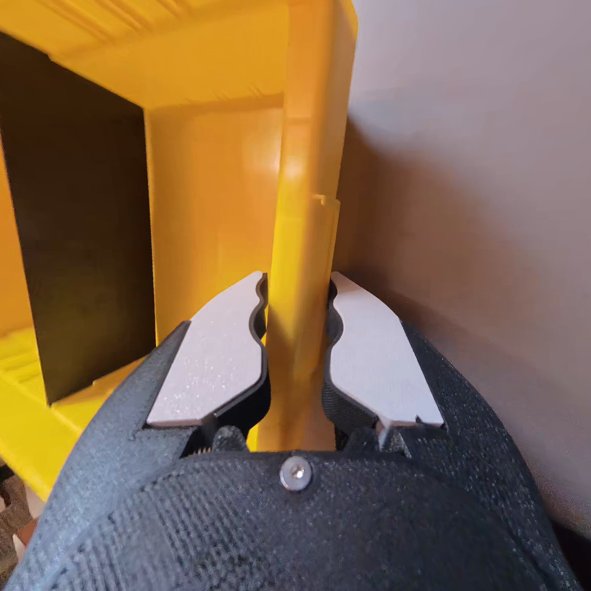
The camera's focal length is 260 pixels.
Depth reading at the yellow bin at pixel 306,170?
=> 93 millimetres, roughly.
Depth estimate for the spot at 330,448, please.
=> The camera is 171 millimetres from the spot at 330,448.
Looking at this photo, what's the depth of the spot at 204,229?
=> About 178 millimetres from the camera.
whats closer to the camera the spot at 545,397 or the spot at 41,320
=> the spot at 545,397
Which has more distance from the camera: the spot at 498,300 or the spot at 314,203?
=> The spot at 498,300.
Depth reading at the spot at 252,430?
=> It's about 152 millimetres away.
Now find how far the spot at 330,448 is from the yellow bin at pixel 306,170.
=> Roughly 165 millimetres in a straight line.
